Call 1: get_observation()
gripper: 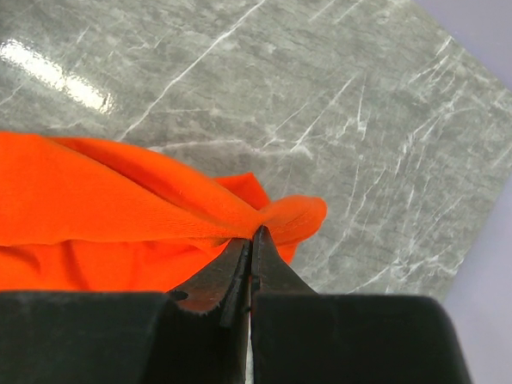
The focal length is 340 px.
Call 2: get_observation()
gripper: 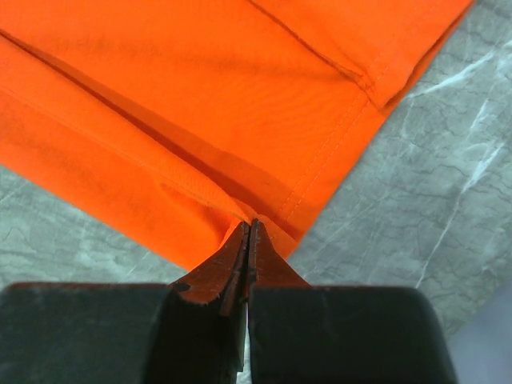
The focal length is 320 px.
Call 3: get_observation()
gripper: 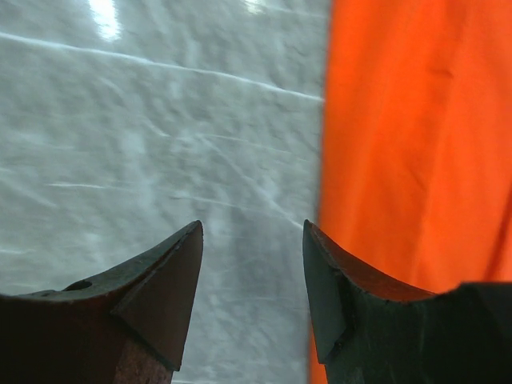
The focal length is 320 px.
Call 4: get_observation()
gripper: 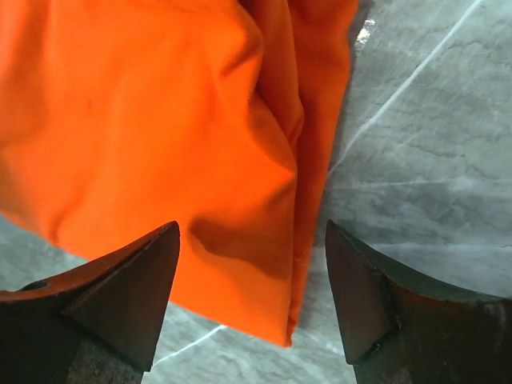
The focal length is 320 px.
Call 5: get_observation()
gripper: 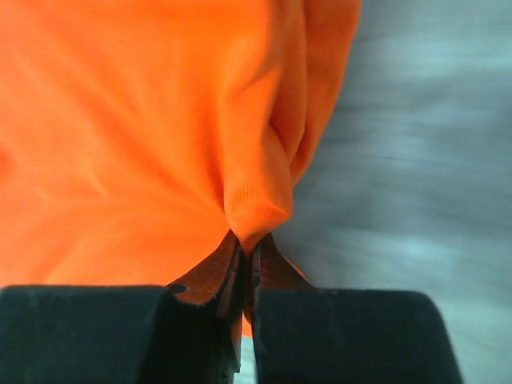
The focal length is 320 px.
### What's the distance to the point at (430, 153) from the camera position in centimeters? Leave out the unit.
12.0

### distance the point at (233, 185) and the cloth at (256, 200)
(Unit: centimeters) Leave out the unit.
1.3

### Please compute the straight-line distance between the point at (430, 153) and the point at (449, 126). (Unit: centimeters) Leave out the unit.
1.2

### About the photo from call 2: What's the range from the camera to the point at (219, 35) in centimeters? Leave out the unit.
14.8

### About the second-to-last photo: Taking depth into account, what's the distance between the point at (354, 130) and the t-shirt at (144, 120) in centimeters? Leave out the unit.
9.8

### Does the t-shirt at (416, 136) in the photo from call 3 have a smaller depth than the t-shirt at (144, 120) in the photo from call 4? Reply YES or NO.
NO

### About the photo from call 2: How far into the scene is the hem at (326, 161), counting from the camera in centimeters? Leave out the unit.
16.4

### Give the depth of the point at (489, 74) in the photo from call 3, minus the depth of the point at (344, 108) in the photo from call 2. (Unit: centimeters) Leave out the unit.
2.7

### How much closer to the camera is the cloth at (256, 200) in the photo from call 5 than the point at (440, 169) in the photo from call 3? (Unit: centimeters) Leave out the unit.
8.3

